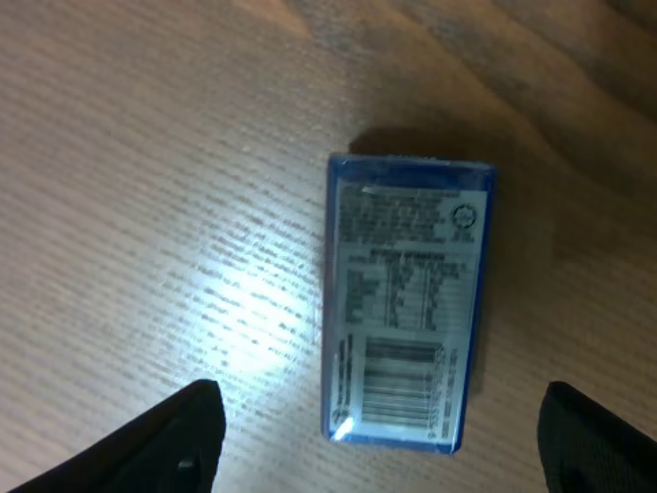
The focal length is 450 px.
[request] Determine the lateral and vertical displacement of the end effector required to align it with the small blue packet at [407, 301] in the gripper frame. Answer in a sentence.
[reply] The end effector points straight at the small blue packet at [407, 301] after shifting 0.008 metres to the right and 0.011 metres up.
